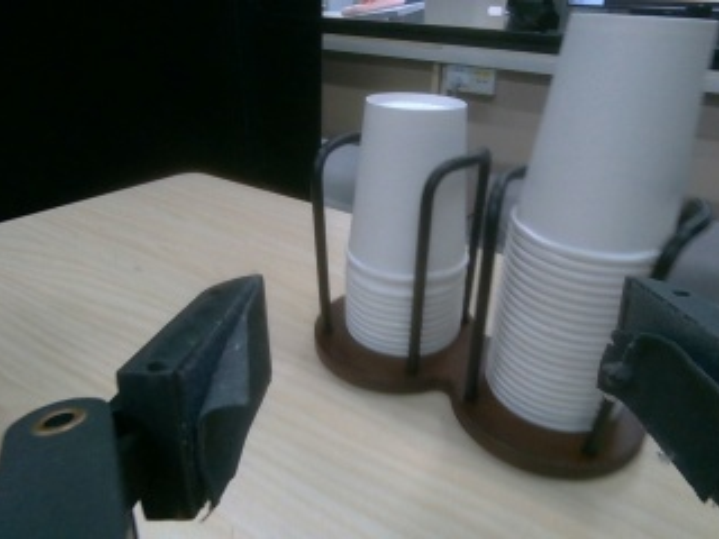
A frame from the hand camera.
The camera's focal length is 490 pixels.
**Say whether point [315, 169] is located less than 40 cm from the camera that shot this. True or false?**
true

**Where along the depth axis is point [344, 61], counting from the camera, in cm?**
177.3 cm

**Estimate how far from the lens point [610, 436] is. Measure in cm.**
23.1 cm

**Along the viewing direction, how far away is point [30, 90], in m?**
1.102 m

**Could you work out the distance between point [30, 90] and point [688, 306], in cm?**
133.5 cm

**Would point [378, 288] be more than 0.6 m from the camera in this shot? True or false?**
false

